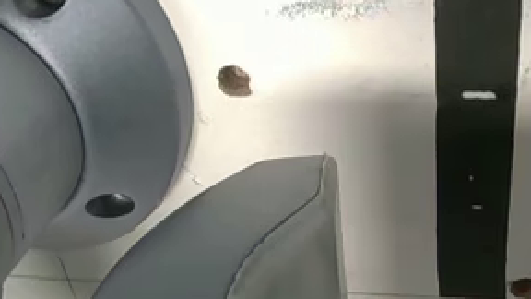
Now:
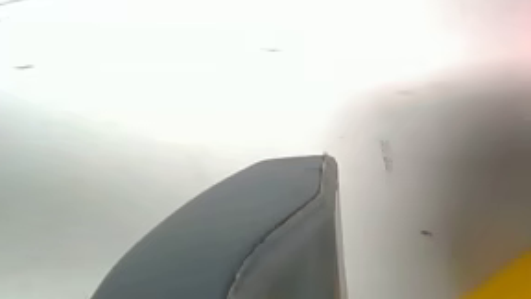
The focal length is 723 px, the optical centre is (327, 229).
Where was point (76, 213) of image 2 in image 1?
out of view
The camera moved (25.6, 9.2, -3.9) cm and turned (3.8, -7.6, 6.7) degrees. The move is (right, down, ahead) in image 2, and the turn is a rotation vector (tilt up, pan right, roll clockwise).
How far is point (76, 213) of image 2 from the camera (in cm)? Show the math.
Match in image 1: out of view, so can't triangulate
Depth by eye ≈ 27.1 cm
